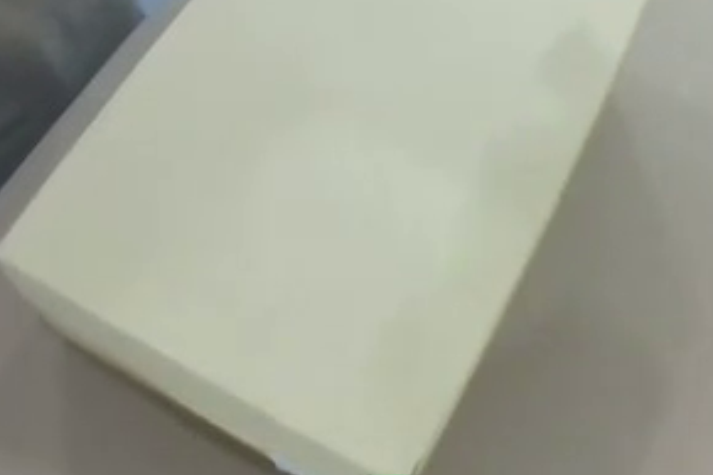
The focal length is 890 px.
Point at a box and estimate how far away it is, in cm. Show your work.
Pixel: (338, 153)
Edges: (151, 46), (534, 248)
Size in the image = sqrt((534 - 151)**2 + (248 - 46)**2) = 433 px
Real size ~ 21.4 cm
Depth = focal length * real size / size in the image = 890 * 21.4 / 433 = 44.0 cm
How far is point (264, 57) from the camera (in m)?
0.435
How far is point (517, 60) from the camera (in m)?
0.436
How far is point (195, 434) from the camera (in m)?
0.480
